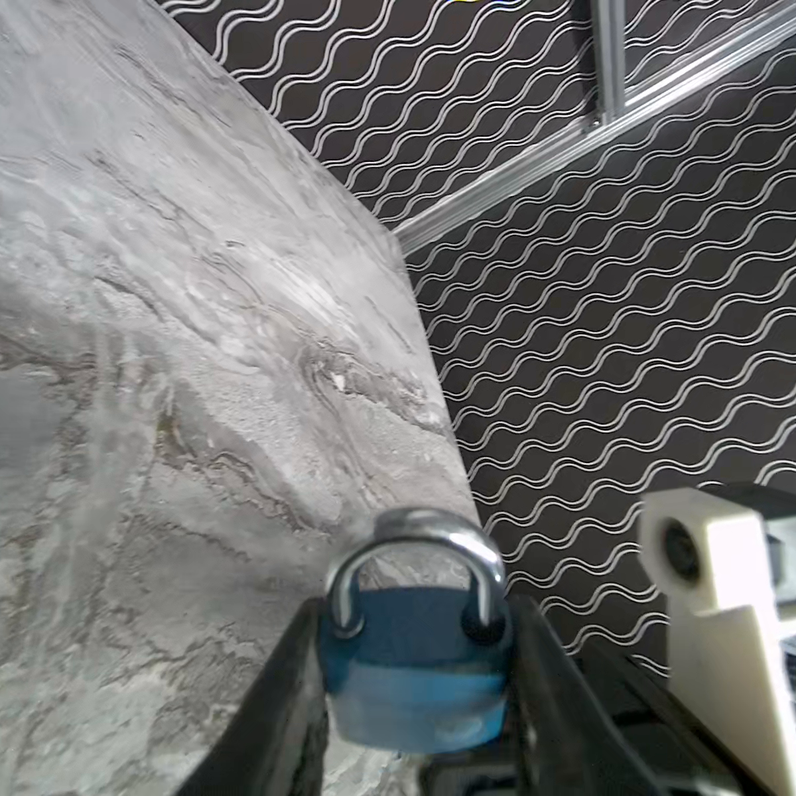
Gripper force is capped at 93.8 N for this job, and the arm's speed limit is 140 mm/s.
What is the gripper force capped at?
The gripper force is capped at 93.8 N.

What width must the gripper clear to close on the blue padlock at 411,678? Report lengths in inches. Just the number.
1.4

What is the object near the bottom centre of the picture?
A blue padlock

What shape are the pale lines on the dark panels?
Wavy

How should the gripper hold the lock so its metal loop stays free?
Grip it firmly by the sides of its blue body, leaving the shackle clear.

